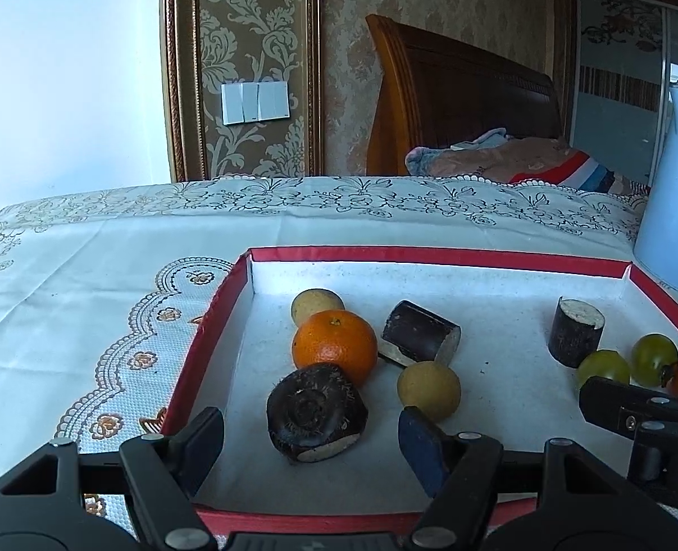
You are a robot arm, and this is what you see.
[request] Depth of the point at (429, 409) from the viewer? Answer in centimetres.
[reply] 18.0
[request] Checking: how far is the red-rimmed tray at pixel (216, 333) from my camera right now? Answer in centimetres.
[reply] 21.0
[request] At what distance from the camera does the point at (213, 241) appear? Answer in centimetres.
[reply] 37.8
